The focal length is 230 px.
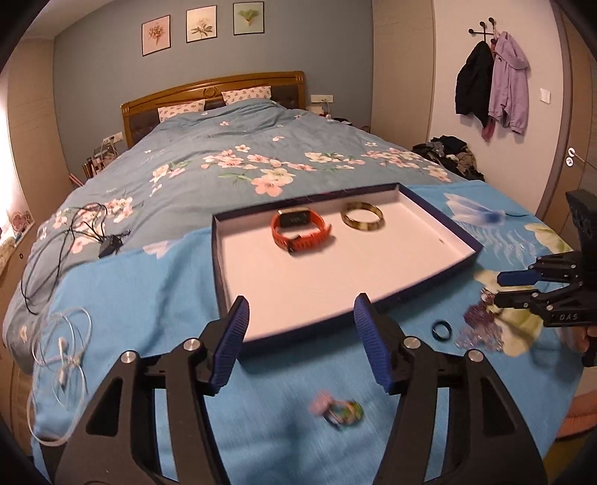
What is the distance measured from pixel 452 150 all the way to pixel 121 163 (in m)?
2.213

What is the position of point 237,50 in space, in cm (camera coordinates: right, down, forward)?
(-59.7, -178.6, 153.9)

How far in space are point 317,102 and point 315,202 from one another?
7.511 feet

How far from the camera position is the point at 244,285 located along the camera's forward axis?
0.747 ft

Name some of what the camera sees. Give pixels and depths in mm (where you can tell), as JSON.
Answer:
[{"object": "blue floral bedspread", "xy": [149, 284], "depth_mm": 217}, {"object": "orange-strapped watch", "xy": [299, 231]}, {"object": "small dark block", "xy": [108, 246], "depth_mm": 420}, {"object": "white floor", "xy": [231, 239], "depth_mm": 288}, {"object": "mottled gold-and-dark bangle", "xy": [363, 221]}]

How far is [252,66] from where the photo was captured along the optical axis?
169.2 cm

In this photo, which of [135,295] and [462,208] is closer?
[135,295]

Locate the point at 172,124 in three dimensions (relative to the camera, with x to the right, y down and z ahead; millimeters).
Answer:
(-1021, -922, 1454)

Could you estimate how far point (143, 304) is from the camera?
0.195 metres

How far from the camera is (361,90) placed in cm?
215.1

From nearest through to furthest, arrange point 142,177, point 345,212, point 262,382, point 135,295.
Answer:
point 262,382 < point 135,295 < point 345,212 < point 142,177

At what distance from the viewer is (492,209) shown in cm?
35.6

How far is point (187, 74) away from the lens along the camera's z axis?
152.6 centimetres

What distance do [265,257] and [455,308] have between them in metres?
0.219

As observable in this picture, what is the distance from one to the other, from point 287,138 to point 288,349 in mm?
1098

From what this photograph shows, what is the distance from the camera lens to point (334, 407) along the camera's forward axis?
12.6cm

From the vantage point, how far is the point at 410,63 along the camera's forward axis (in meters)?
1.508

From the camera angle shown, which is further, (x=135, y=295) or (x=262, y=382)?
(x=135, y=295)
